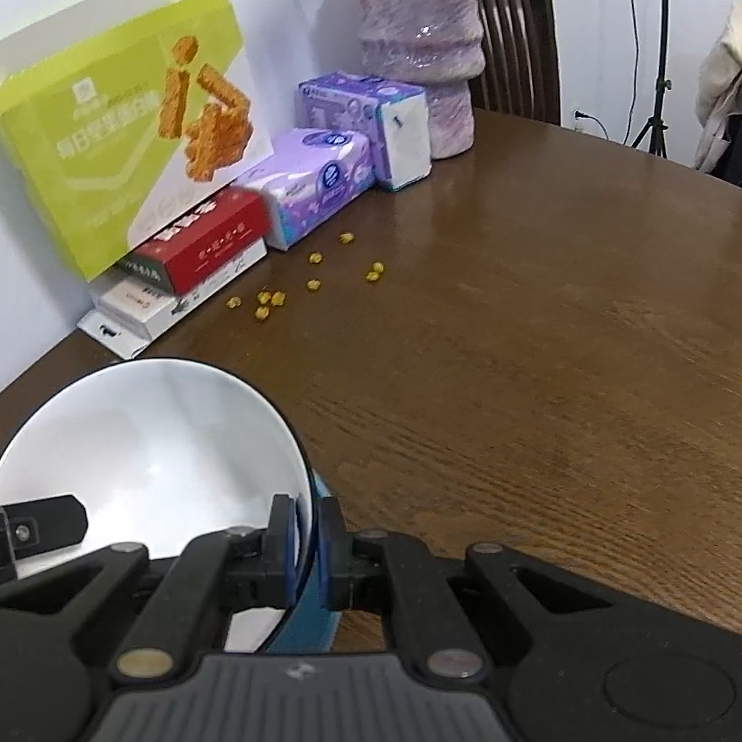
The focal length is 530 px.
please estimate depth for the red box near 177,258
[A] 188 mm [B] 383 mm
[B]
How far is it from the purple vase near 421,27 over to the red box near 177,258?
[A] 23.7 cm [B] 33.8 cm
[B]
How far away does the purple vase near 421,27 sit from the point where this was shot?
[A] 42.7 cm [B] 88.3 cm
[A]
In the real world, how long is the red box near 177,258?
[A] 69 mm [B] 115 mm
[B]
